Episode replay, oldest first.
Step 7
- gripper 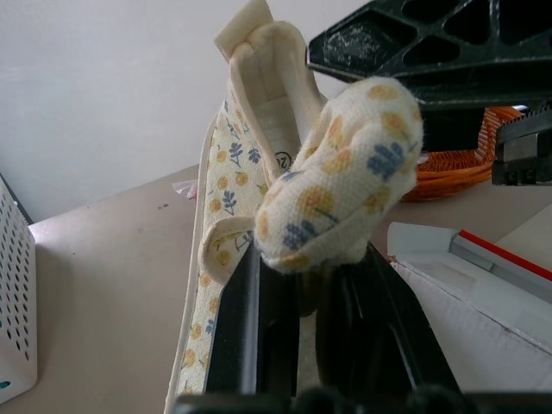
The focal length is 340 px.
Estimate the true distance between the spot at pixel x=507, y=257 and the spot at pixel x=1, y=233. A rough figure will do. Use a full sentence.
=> A string stretched from the spot at pixel x=507, y=257 to the spot at pixel x=1, y=233 would measure 47 centimetres.
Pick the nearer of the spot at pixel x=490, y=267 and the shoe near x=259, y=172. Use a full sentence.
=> For the spot at pixel x=490, y=267 versus the shoe near x=259, y=172, closer to the camera is the shoe near x=259, y=172.
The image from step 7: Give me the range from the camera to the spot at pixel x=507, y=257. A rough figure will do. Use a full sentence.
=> The camera is separated from the spot at pixel x=507, y=257 by 27 centimetres.
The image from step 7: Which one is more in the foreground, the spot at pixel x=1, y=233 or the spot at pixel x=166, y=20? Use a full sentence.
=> Out of the spot at pixel x=1, y=233 and the spot at pixel x=166, y=20, closest to the camera is the spot at pixel x=1, y=233.
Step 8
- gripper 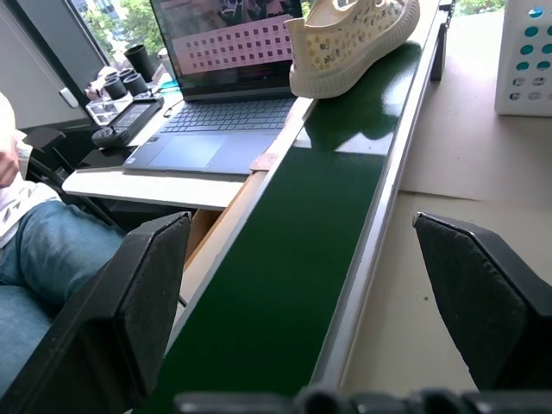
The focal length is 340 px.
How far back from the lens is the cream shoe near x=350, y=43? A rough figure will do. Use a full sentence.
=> Seen from the camera, the cream shoe near x=350, y=43 lies at a depth of 31 centimetres.
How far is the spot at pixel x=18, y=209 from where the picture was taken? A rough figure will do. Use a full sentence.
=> The camera is separated from the spot at pixel x=18, y=209 by 81 centimetres.
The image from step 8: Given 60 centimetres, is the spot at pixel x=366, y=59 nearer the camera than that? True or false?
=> True
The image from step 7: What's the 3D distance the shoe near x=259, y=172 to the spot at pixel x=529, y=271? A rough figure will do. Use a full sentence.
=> The distance separating the shoe near x=259, y=172 and the spot at pixel x=529, y=271 is roughly 25 centimetres.
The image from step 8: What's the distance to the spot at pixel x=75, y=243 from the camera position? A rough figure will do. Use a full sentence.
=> The camera is separated from the spot at pixel x=75, y=243 by 77 centimetres.
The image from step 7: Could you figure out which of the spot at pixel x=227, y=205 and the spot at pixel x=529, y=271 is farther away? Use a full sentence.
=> Of the spot at pixel x=227, y=205 and the spot at pixel x=529, y=271, the more distant from the viewpoint is the spot at pixel x=529, y=271.
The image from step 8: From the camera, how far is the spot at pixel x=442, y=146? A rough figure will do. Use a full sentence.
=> The distance from the camera to the spot at pixel x=442, y=146 is 32 centimetres.
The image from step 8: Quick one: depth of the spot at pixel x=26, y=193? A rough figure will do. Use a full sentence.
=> The camera sees the spot at pixel x=26, y=193 at a depth of 84 centimetres.
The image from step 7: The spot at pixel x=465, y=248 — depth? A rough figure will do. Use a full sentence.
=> Judging by eye, the spot at pixel x=465, y=248 is 30 centimetres from the camera.
